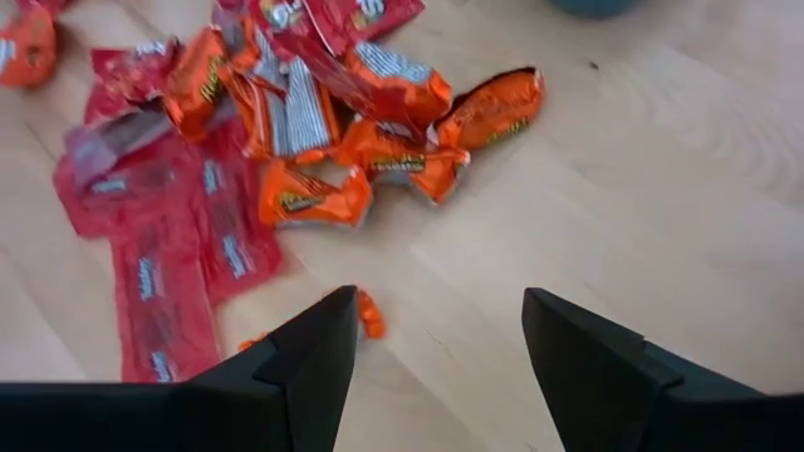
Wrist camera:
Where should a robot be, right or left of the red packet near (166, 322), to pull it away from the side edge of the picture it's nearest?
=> Right
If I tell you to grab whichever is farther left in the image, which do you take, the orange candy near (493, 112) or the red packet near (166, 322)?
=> The red packet
